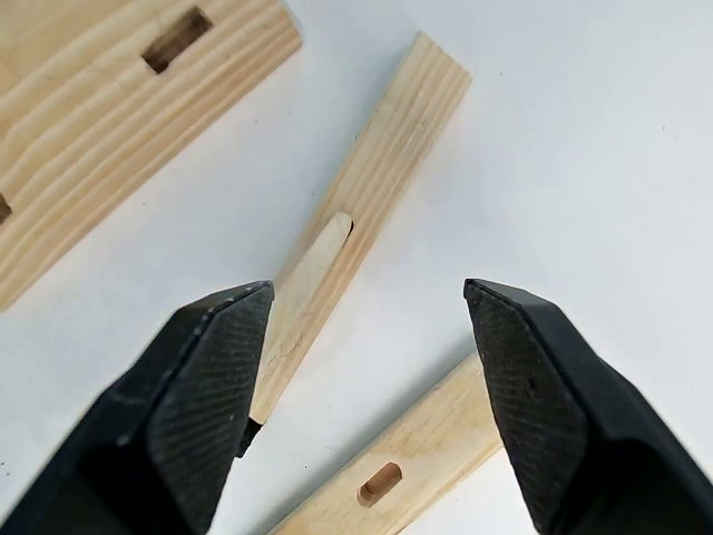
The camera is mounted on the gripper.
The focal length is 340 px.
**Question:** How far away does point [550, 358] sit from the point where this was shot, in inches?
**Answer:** It's about 2.4 inches away.

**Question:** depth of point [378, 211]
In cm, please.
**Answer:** Maybe 16.9 centimetres.

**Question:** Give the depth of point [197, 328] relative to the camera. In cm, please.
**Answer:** The camera is 6.5 centimetres from point [197, 328].

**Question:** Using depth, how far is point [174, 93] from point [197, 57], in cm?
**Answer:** Estimated: 1.9 centimetres.

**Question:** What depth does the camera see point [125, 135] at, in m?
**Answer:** It's roughly 0.154 metres from the lens.

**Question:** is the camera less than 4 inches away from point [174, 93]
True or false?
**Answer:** False

